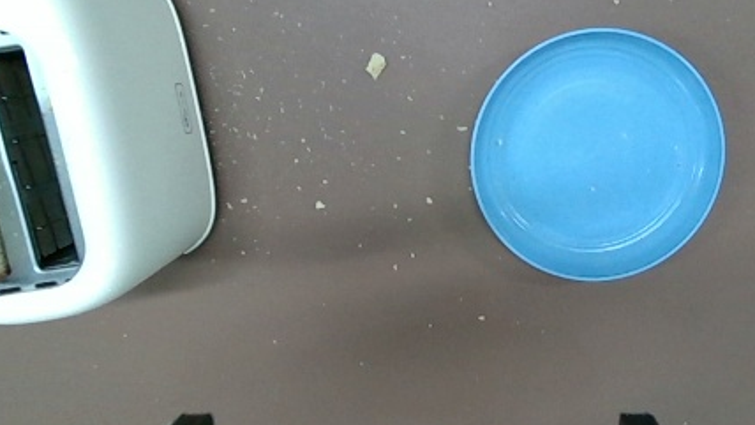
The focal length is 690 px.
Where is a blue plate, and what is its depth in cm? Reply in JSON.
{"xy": [600, 127], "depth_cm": 54.6}
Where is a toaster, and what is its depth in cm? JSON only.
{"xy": [59, 43], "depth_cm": 37.8}
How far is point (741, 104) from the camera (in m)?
0.551
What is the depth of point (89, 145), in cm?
38.8
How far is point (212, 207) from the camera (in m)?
0.538
